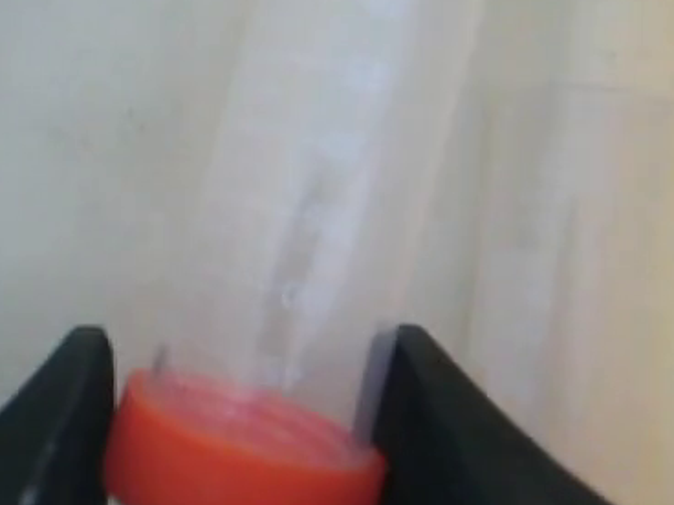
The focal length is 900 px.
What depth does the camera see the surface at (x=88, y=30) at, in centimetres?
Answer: About 14.3 centimetres from the camera.
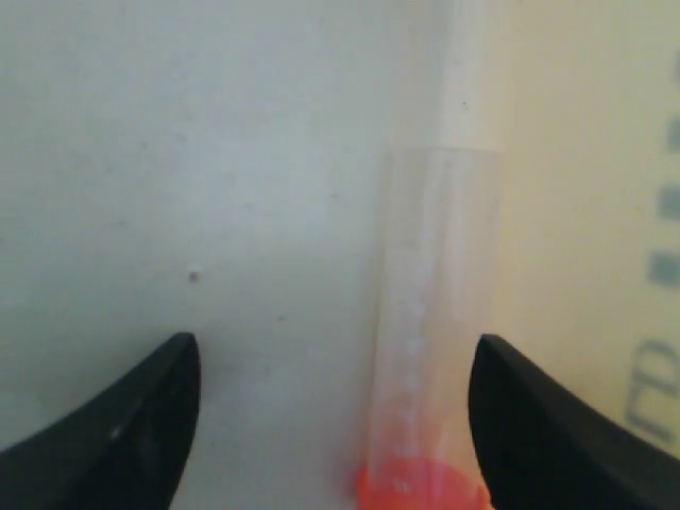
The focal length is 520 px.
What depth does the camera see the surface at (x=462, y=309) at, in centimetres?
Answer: About 13.9 centimetres from the camera.
